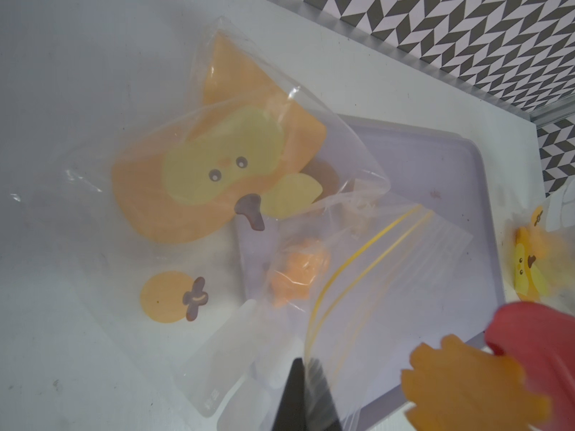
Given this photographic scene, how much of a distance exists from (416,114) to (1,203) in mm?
427

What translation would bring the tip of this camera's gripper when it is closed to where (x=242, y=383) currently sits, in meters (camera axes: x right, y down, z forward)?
(-0.035, 0.066, 0.087)

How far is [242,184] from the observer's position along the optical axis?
192 millimetres

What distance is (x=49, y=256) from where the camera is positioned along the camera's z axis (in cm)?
14.0

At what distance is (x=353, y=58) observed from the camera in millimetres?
300

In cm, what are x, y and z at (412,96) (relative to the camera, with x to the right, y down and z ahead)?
(17.8, -15.9, 35.2)

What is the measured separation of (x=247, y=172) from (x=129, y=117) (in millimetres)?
87

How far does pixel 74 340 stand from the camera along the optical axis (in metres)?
0.139

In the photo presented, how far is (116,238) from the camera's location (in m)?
0.155

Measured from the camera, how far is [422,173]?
1.072 ft

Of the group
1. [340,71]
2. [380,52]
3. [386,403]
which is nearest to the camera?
[386,403]

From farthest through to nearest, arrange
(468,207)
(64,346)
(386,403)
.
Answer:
(468,207) > (386,403) > (64,346)

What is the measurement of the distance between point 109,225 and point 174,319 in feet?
0.236

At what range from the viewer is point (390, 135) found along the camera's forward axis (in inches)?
12.11

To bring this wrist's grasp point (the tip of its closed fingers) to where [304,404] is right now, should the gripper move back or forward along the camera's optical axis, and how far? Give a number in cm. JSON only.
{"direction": "back", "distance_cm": 2.6}

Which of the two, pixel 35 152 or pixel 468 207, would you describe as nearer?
pixel 35 152

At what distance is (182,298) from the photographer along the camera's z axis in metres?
0.167

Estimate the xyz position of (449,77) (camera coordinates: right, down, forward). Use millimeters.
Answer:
(266, -213, 405)

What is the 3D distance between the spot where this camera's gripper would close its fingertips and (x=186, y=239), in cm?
11.4

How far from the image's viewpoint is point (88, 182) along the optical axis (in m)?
0.153

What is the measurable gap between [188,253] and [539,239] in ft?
1.622

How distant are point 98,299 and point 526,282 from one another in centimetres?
56.0

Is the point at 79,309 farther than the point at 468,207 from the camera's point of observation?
No

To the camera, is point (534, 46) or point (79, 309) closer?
point (79, 309)

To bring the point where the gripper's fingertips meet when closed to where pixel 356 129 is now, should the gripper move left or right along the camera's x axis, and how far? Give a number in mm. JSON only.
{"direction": "right", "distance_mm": 78}

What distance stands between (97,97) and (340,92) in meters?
0.229

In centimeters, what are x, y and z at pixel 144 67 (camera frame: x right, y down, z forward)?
(-10.4, -10.1, 18.0)
